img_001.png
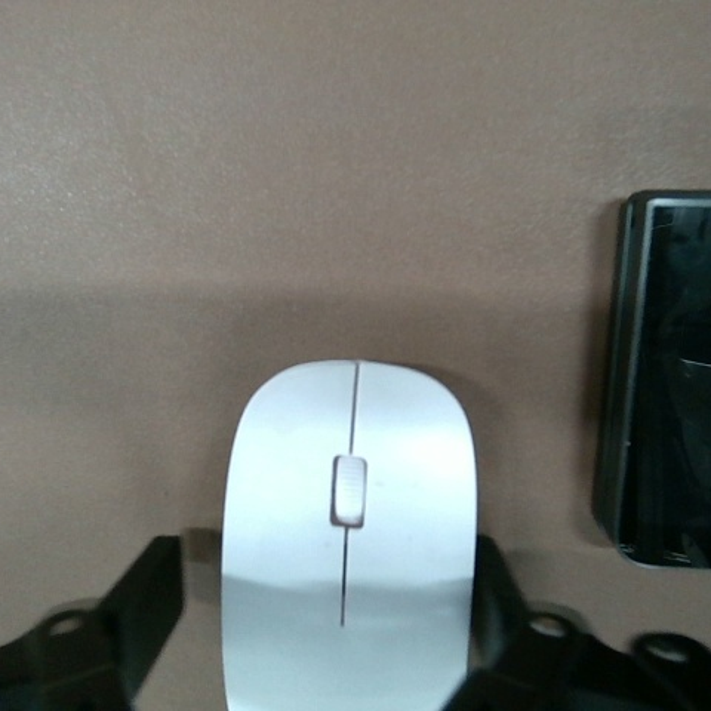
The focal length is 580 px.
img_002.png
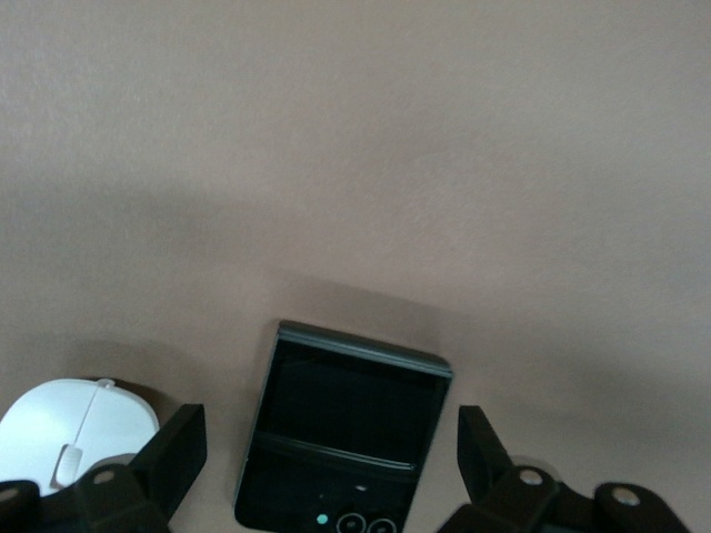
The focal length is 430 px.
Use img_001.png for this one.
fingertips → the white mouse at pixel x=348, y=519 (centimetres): 5.2
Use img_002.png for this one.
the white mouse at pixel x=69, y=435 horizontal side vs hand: left
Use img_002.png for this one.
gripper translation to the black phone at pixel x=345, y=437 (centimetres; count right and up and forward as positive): 0.5, -0.2, 0.2
